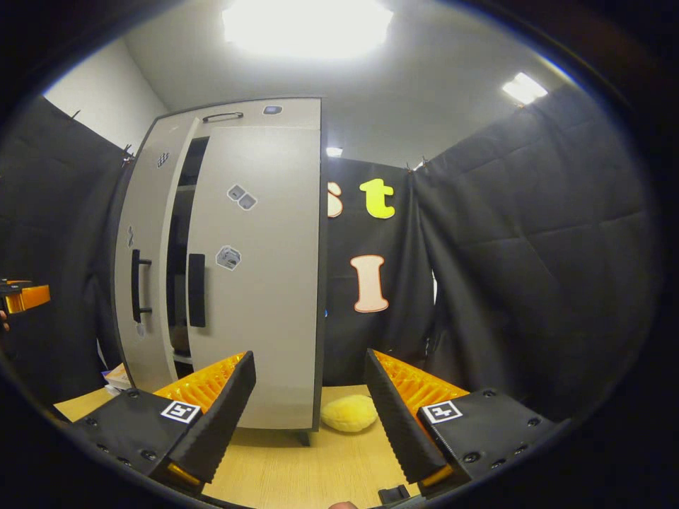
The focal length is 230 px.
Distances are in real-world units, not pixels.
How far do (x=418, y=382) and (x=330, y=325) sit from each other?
0.969 m

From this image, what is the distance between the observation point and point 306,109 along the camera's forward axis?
483mm

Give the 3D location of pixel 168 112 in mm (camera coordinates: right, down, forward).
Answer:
(-516, -526, 418)

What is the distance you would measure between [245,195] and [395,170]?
4.026 ft

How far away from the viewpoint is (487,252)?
76.5 centimetres

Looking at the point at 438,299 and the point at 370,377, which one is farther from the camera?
the point at 438,299

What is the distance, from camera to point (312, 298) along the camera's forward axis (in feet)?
1.303

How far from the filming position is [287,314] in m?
0.381

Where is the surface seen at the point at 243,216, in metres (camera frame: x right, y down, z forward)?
(-0.167, -0.077, 0.367)

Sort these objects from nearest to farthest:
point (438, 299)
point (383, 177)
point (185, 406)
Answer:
point (185, 406) → point (438, 299) → point (383, 177)

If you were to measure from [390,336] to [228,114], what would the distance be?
1.260m

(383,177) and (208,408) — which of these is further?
(383,177)

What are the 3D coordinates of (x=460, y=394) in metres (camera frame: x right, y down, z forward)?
(0.062, 0.076, 0.078)

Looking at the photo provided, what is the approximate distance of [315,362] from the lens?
389mm

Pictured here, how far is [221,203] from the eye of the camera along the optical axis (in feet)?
1.155

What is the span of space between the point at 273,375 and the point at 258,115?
695 millimetres

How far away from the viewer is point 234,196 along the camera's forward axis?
1.195 ft

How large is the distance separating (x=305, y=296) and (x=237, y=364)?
279mm

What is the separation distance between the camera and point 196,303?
29.0cm

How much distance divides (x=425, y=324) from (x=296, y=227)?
97.0cm

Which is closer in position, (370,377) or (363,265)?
(370,377)

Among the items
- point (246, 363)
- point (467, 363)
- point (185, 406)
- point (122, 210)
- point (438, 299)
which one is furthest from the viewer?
point (438, 299)

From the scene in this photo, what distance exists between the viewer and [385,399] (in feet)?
0.308
